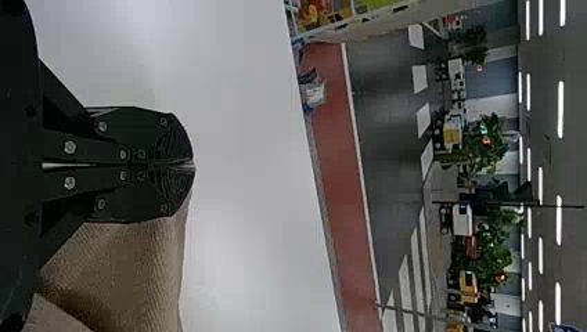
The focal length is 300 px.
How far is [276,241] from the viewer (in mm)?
444

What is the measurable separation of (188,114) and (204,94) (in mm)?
34

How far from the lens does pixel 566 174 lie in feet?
20.65

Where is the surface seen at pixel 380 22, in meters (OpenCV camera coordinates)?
(0.612, -1.008, 2.115)

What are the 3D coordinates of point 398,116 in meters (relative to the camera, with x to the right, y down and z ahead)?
(1.631, -0.749, 4.681)

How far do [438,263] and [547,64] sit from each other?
5688 mm

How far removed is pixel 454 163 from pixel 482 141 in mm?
1030

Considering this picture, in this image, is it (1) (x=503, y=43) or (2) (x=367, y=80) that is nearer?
(2) (x=367, y=80)

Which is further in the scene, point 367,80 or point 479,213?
point 479,213

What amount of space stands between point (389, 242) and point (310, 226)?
378.0cm

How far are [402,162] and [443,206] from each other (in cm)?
367.5

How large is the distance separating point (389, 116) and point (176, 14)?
429.1cm

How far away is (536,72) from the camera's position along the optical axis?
8469 millimetres

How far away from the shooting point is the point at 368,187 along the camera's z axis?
132.81 inches

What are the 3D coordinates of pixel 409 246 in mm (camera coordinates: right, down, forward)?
(1880, 1342, 4867)

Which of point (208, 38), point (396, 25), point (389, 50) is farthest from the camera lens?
point (389, 50)

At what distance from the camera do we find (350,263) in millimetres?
2880

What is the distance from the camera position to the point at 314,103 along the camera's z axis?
2.07 metres

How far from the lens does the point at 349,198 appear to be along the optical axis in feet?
9.48

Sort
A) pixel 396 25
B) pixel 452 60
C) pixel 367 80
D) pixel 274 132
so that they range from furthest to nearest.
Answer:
pixel 452 60
pixel 367 80
pixel 396 25
pixel 274 132

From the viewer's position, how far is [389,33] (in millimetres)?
4535

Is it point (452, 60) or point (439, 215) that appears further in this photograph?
point (452, 60)

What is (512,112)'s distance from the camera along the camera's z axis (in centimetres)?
1158.7
